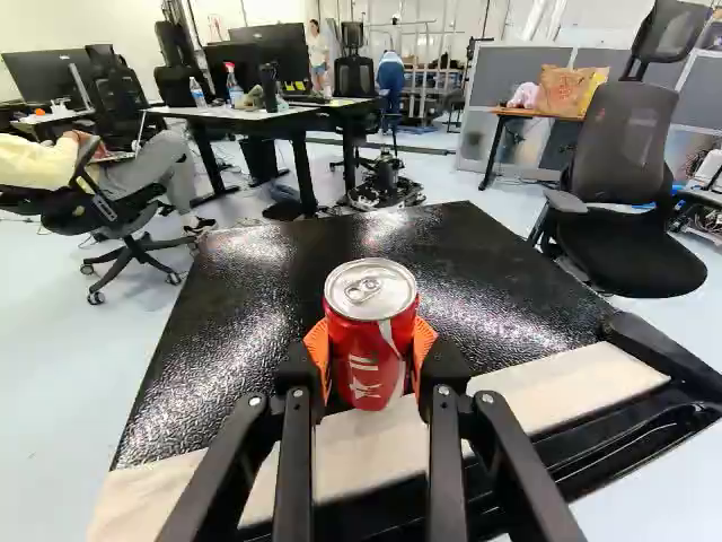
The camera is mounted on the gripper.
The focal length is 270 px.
<question>From this photo, how wide is the red can? Tell me briefly.</question>
<answer>It's about 0.048 meters across.</answer>
